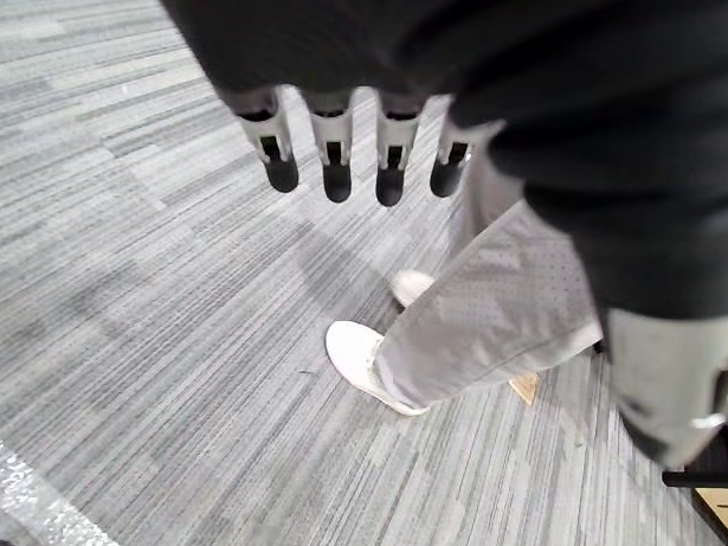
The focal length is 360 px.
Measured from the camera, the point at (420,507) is 63.3 centimeters away.
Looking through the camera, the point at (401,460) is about 64.9 centimeters away.
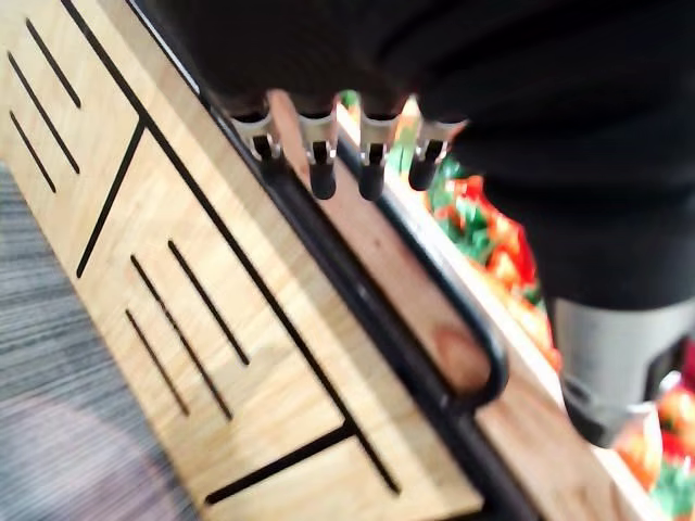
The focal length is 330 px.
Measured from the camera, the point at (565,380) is 9.0 centimeters away.
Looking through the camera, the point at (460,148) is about 6.2 centimeters away.
